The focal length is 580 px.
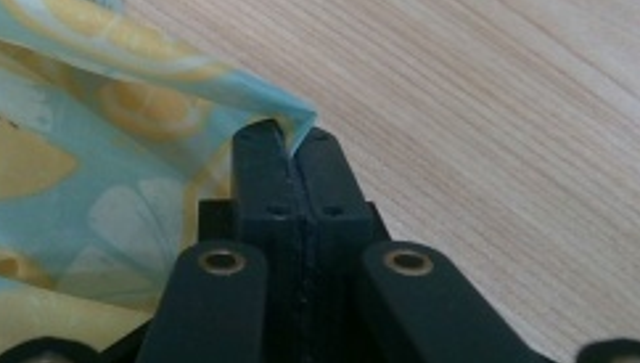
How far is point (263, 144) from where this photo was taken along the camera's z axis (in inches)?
4.03

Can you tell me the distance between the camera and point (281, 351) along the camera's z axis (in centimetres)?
8.3

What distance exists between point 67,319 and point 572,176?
0.373 ft

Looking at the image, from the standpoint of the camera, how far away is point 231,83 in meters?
0.105

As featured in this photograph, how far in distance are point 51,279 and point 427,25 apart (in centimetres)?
10.8

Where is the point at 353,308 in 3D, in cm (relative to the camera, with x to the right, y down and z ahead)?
(0.4, 1.7, 8.1)

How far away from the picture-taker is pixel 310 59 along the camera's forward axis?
141 millimetres

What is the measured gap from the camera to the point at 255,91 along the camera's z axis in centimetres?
10.7

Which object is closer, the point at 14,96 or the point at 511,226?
the point at 14,96

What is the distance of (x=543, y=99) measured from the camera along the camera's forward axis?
14.8cm

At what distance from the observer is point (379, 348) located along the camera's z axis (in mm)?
73

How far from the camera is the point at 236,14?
0.467 feet

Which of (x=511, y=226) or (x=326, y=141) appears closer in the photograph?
(x=326, y=141)

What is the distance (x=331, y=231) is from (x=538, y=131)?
8.4cm

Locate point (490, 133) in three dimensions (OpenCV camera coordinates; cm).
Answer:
(3.9, -1.2, 14.3)

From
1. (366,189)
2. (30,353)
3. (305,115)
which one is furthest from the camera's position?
(366,189)

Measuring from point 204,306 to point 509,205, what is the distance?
9.3 centimetres

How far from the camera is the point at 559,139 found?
0.145 meters

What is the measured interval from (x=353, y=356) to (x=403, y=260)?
1.6 centimetres

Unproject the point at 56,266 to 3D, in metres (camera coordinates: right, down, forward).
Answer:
(-0.049, 0.016, 0.103)

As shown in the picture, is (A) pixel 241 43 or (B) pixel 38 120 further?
(A) pixel 241 43

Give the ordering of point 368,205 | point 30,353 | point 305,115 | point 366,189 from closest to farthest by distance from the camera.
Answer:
point 30,353 < point 368,205 < point 305,115 < point 366,189
